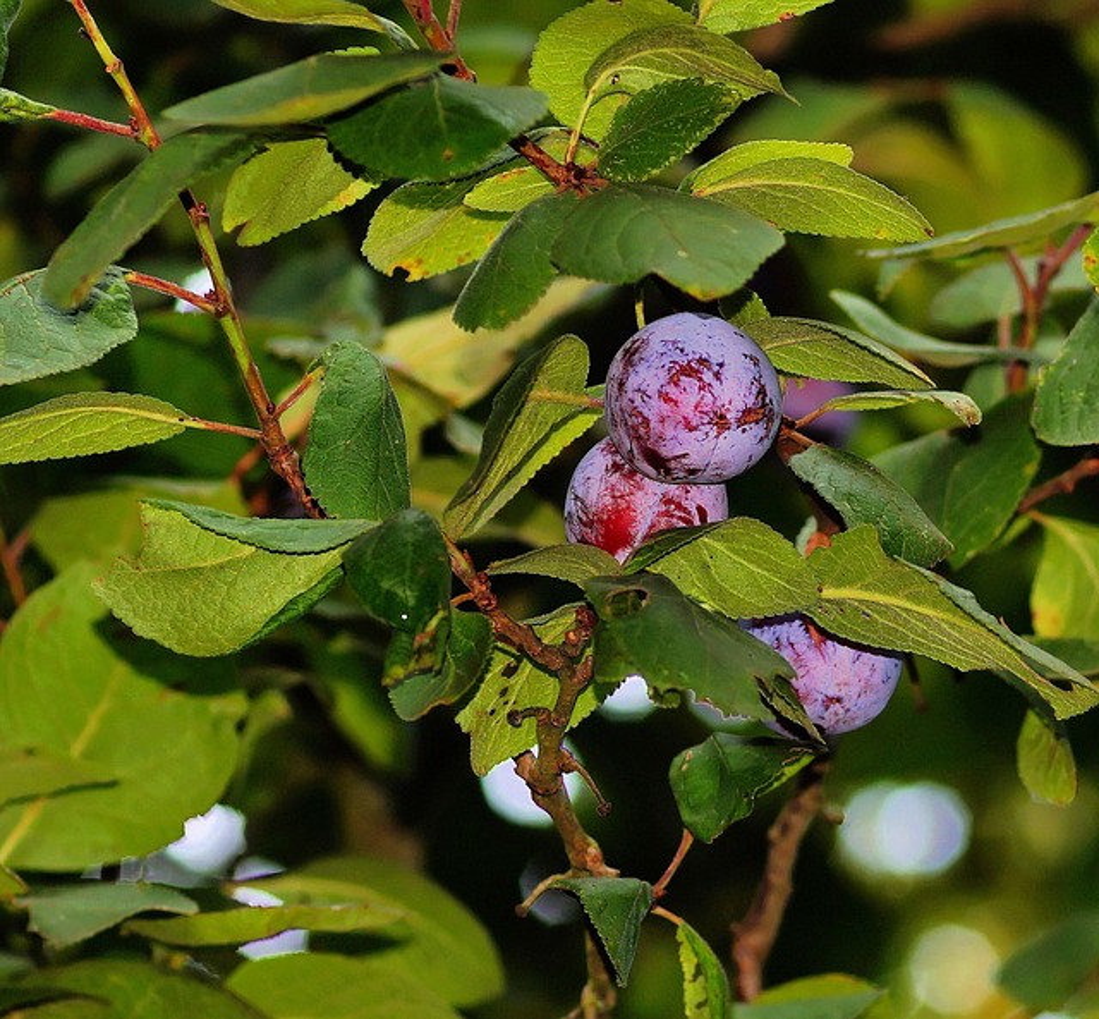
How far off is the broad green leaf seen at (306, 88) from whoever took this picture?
about 39.5 centimeters
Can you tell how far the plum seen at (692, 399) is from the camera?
about 43.5 centimeters
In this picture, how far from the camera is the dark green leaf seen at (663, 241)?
about 40.7 centimeters
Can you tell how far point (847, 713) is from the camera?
about 50.2 centimeters
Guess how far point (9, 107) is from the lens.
about 45.6 centimeters
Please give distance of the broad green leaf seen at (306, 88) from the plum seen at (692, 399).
about 9.2 centimeters
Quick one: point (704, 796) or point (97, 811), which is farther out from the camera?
point (97, 811)
